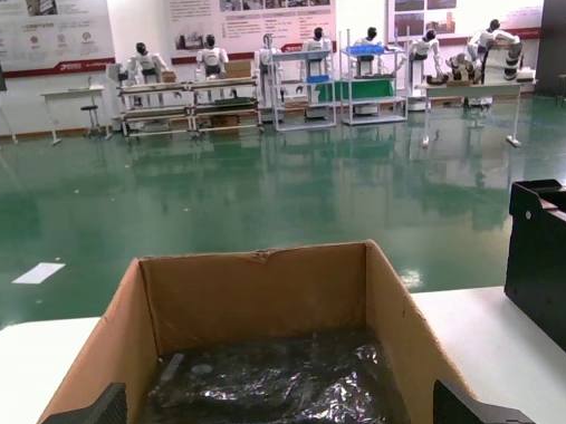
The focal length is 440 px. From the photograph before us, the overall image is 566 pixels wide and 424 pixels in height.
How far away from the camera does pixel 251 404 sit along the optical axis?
1.383ft

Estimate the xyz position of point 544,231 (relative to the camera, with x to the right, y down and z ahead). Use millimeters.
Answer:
(309, 23, 527)

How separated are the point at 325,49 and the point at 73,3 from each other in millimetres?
3712

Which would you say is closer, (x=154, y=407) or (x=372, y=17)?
(x=154, y=407)

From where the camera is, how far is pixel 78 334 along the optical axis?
0.573 meters

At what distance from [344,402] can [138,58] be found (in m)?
6.629

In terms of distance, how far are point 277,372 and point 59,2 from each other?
7273 mm

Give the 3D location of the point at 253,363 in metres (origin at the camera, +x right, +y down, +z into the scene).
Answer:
(-0.031, 0.162, 0.469)

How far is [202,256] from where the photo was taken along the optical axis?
17.40 inches

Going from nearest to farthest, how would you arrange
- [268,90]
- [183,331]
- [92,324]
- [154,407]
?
[154,407]
[183,331]
[92,324]
[268,90]

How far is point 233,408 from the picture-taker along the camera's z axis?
0.419m

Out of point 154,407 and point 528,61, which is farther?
point 528,61

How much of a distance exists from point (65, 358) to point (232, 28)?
21.730ft

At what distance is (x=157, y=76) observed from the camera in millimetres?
6293

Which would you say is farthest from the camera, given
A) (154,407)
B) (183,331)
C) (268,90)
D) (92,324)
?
(268,90)

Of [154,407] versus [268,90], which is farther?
[268,90]

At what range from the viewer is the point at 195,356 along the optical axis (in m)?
0.479

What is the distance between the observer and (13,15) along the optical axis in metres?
6.126

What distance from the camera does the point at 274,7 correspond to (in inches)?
251.57

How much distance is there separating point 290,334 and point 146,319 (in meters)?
0.153

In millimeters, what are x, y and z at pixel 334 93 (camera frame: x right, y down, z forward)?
(704, -1639, 6067)

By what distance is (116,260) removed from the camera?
9.289 ft

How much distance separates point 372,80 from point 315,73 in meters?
0.819
